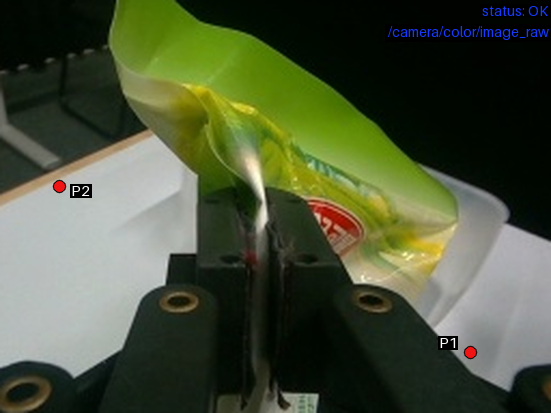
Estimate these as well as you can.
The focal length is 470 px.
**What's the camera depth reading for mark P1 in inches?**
15.0

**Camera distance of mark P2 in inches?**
17.9

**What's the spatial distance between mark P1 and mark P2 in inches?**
15.7

